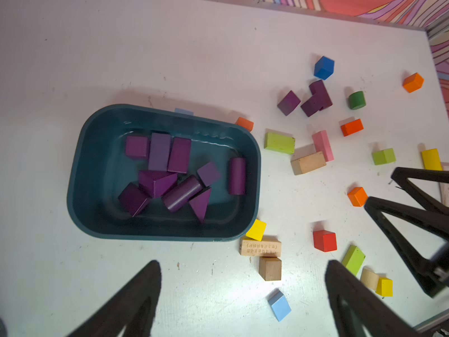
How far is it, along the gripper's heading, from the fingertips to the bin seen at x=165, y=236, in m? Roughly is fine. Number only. 0.12
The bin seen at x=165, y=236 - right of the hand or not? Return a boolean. false
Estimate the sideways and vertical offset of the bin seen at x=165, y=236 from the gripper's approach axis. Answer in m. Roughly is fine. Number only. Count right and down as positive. -0.10, 0.10
